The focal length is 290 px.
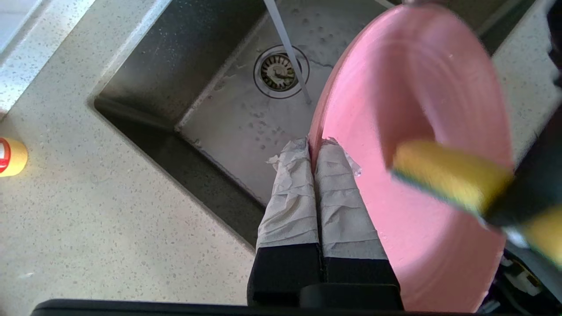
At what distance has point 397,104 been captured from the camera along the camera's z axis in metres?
0.185

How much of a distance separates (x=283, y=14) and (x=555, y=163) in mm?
646

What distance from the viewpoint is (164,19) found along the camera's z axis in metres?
0.438

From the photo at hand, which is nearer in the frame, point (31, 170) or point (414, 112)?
point (414, 112)

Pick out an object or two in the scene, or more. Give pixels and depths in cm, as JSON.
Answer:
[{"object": "basin", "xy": [228, 119], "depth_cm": 63.8}]

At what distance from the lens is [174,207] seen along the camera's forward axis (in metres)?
0.367

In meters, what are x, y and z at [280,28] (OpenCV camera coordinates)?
(0.000, -0.168, 0.360)

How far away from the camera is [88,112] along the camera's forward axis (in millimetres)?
408

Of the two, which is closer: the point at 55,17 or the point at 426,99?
the point at 426,99

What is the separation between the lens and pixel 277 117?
62.6 centimetres

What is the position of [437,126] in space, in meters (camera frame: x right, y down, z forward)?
(0.113, -0.024, 0.201)

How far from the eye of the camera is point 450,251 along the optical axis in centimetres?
20.3

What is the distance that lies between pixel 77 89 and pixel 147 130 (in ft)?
0.405

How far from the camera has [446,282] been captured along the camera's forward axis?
0.638ft

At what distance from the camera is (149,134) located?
497 mm

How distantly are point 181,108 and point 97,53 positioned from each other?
0.216m

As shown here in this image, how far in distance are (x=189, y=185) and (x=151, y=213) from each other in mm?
62

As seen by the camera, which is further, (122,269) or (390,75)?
(122,269)
